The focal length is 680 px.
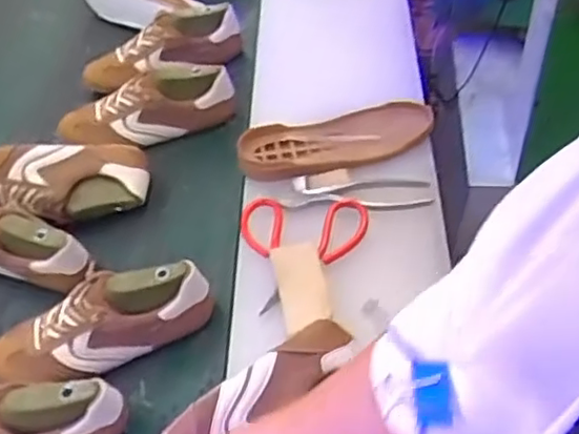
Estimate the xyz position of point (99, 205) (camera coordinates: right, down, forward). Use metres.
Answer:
(-0.260, -0.016, 0.922)

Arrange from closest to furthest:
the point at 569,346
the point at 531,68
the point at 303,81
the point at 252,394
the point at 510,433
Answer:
the point at 569,346, the point at 510,433, the point at 252,394, the point at 531,68, the point at 303,81

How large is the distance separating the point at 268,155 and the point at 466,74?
0.41 meters

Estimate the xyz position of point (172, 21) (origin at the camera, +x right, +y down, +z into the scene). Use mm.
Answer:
(-189, -316, 1089)

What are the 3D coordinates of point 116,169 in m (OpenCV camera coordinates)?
(-0.237, -0.065, 0.919)

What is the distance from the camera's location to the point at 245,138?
34.98 inches

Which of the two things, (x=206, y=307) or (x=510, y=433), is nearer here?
(x=510, y=433)

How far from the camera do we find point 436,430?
27.6 cm

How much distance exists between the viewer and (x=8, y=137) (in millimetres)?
1593

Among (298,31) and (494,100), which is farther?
(298,31)

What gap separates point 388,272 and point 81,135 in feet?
1.70

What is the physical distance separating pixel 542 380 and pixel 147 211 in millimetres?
754

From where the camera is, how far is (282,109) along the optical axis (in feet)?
6.50

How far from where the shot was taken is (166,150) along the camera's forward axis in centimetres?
100.7

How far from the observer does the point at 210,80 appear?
3.288ft

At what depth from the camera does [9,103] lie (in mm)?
1546

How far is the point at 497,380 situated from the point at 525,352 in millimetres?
17

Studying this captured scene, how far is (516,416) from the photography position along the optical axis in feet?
0.86

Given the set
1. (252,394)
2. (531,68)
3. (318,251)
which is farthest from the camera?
(531,68)

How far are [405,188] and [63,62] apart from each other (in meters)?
0.95

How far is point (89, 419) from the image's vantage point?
2.264ft

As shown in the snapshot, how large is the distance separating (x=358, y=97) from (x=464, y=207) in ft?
3.79

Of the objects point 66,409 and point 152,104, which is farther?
point 152,104
